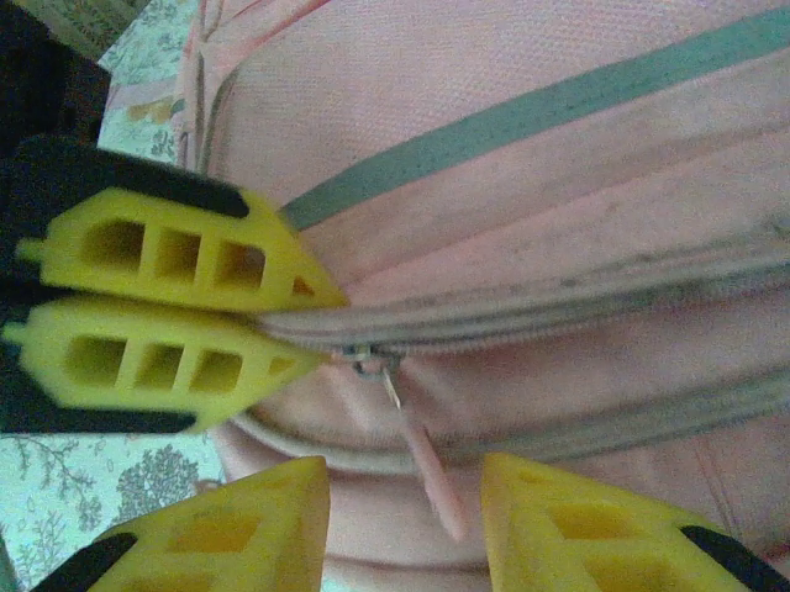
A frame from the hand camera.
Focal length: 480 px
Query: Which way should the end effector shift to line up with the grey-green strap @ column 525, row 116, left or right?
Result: Right, I think.
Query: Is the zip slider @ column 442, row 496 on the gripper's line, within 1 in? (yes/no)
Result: yes
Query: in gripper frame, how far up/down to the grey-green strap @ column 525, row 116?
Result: Shift 2.4 in up.
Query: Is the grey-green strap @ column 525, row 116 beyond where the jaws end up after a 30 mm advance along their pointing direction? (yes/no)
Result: yes
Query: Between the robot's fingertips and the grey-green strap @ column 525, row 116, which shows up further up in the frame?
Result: The grey-green strap @ column 525, row 116 is further up in the frame.
